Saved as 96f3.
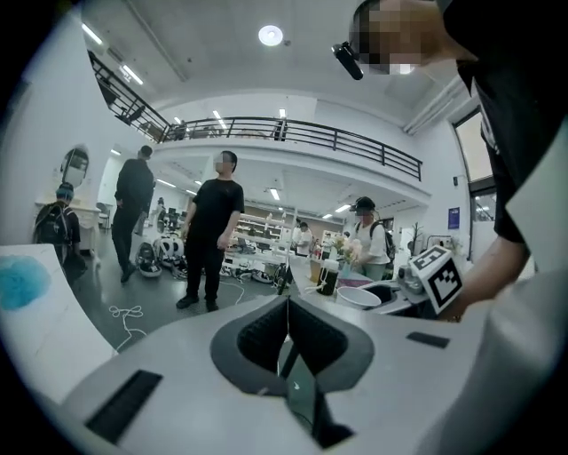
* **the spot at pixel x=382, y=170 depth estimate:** 2.5 m.
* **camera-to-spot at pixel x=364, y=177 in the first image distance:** 2.6 m.
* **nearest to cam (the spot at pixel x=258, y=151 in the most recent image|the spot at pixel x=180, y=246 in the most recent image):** The spot at pixel x=180, y=246 in the most recent image.
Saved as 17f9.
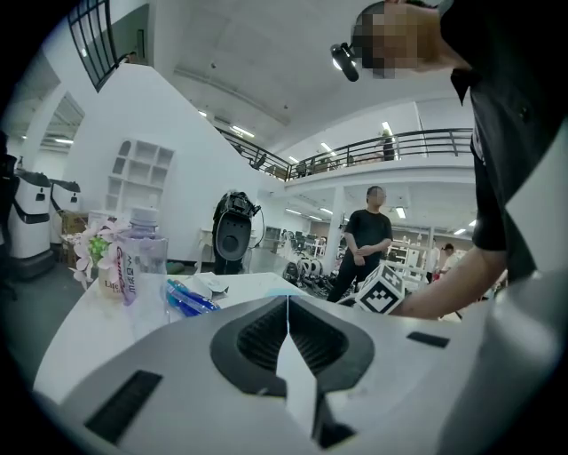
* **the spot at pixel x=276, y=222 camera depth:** 6.5 m.
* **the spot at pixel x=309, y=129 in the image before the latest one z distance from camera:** 2.9 m.
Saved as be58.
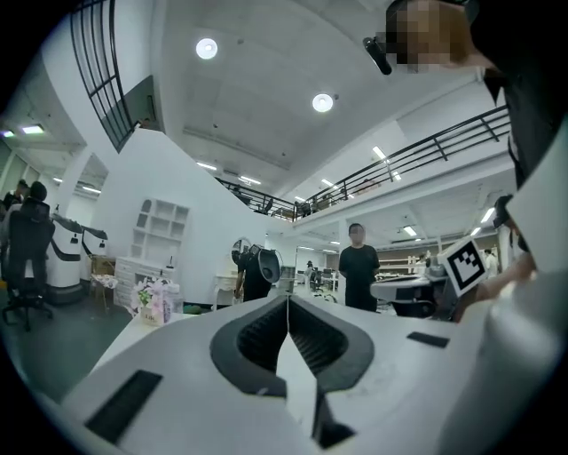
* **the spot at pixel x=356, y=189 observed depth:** 3.6 m.
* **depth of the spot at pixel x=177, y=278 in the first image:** 1.6 m.
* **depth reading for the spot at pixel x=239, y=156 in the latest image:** 6.1 m.
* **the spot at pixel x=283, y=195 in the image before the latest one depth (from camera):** 5.1 m.
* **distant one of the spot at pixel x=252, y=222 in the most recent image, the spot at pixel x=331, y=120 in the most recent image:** The spot at pixel x=331, y=120 in the most recent image.
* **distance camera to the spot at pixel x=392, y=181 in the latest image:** 2.5 m.
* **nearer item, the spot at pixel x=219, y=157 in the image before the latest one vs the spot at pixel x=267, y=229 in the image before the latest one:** The spot at pixel x=219, y=157 in the image before the latest one.
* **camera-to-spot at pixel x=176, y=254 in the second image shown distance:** 2.0 m.
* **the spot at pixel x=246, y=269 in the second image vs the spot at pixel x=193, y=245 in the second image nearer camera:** The spot at pixel x=193, y=245 in the second image.
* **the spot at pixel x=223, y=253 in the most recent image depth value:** 2.6 m.
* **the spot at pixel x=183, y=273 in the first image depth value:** 1.7 m.
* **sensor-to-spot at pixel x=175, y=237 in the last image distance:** 2.0 m.
